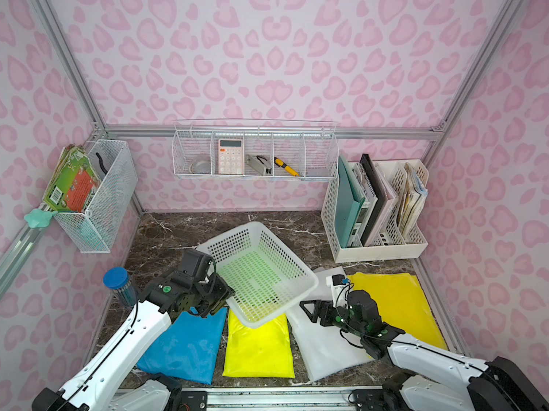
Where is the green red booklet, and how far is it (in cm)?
(75, 179), 74.5 cm
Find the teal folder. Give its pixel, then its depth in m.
(349, 202), 0.834 m
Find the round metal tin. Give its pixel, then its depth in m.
(202, 166), 0.949 m
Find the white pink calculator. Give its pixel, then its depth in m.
(230, 153), 0.967 m
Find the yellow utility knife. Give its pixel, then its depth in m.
(277, 161), 1.011 m
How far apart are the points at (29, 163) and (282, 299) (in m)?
0.780
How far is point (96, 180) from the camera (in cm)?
84.5
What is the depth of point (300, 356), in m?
0.828
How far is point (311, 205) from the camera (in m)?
1.260
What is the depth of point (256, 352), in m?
0.811
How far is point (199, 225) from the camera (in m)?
1.186
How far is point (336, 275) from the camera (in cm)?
78.3
